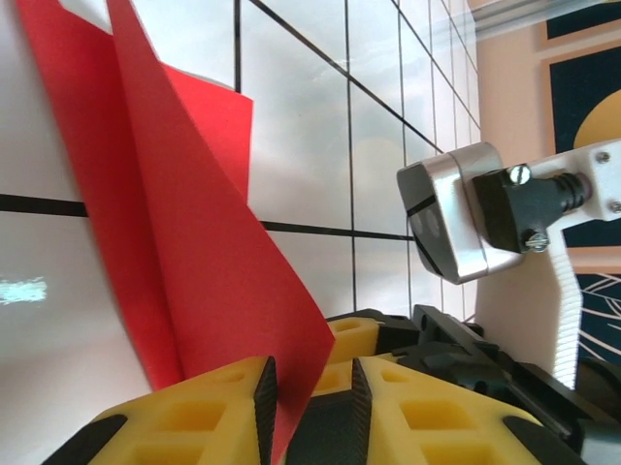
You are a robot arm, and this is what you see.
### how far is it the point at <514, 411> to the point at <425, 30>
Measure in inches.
Roughly 16.7 in.

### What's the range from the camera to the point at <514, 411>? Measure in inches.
Roughly 2.6 in.

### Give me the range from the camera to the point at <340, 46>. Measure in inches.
Roughly 9.3 in.

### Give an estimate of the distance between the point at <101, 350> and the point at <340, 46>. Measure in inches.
Roughly 8.4 in.

